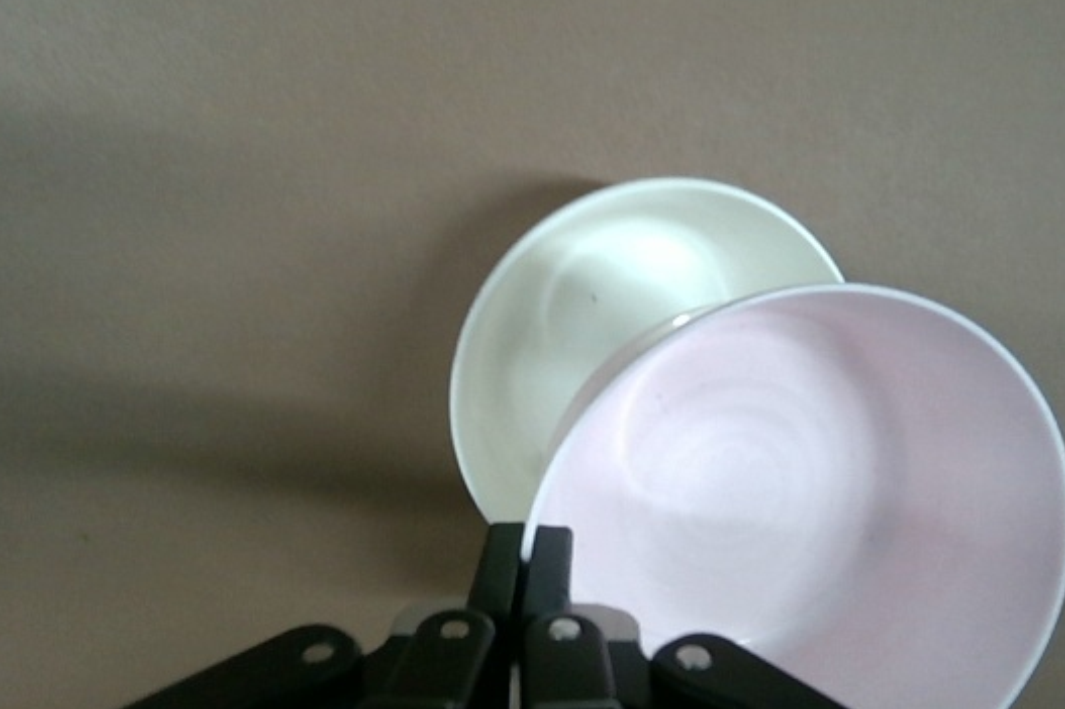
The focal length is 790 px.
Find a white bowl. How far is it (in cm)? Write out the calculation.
Pixel: (574, 344)
Edges: (451, 431), (760, 199)
Size in pixels = sqrt((760 - 451)^2 + (431 - 199)^2) = 386 px
Actual size: about 10.9 cm
Distance from the camera = focal length * actual size / size in pixels = 790 * 10.9 / 386 = 22.3 cm
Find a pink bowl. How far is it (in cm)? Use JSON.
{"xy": [825, 499], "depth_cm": 19.5}
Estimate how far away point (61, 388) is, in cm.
21.4
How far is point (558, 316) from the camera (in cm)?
23.2
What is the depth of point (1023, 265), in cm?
27.1
